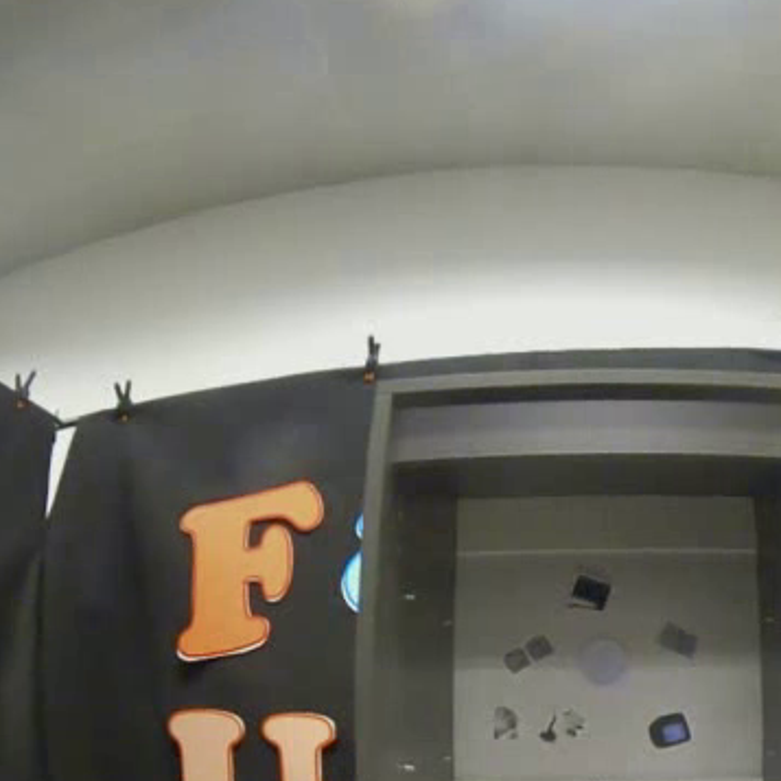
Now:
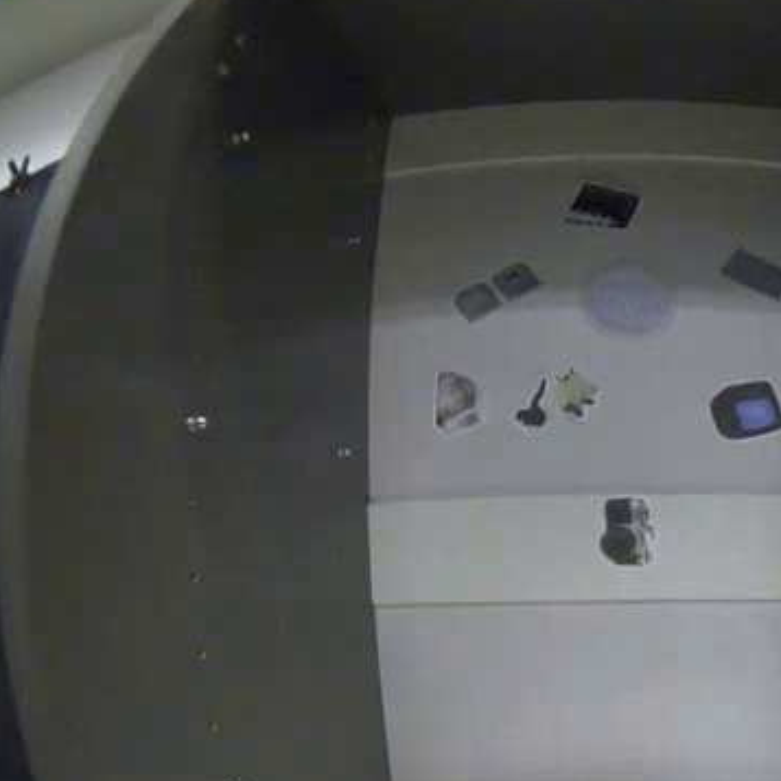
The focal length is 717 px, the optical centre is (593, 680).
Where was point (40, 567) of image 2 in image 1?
moved
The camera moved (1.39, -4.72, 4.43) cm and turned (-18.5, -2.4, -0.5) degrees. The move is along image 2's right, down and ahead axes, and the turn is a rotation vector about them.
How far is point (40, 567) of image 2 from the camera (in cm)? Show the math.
In image 1: it moved, so can't triangulate
Depth ≈ 14.7 cm
